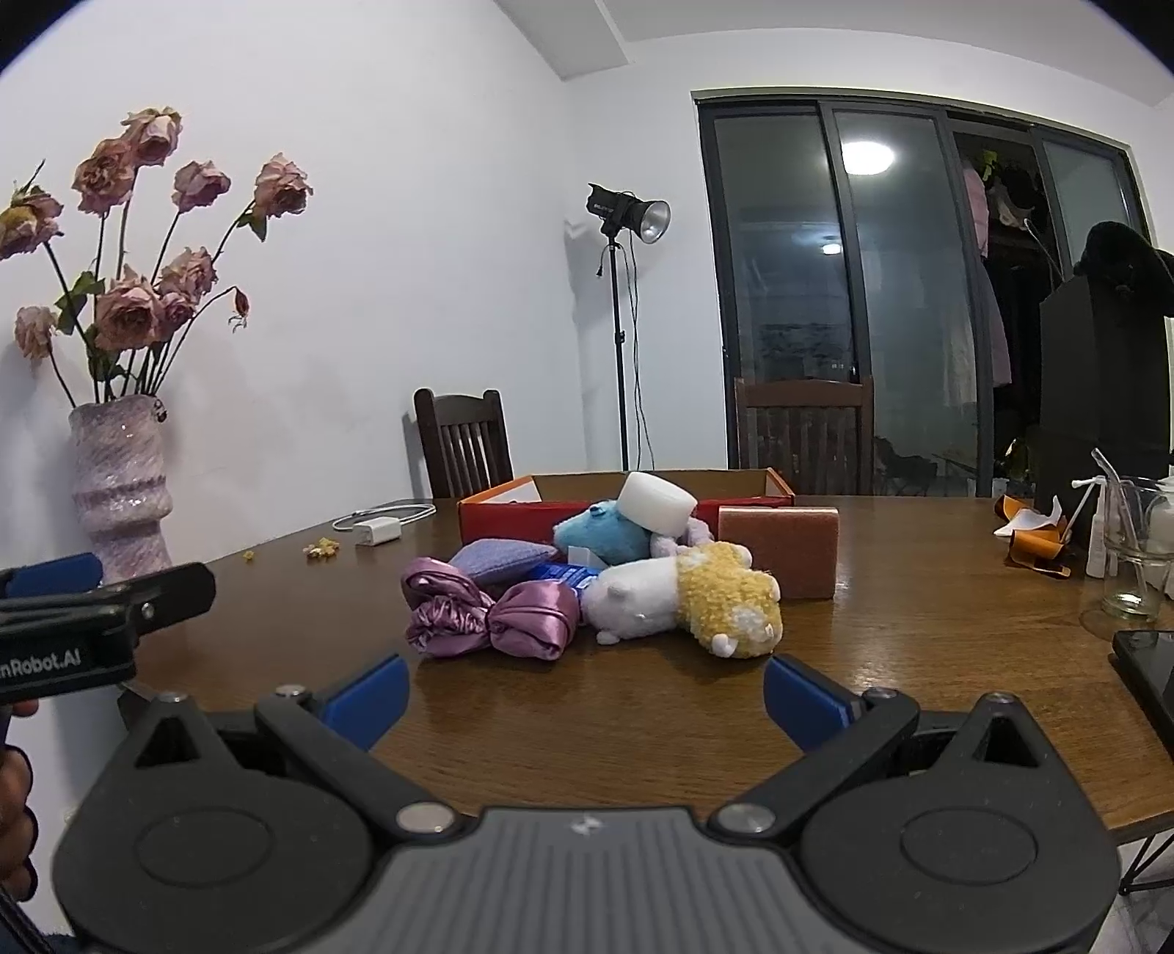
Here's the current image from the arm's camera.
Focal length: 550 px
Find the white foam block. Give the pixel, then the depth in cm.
655,503, 43 cm

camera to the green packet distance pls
Green packet not found.

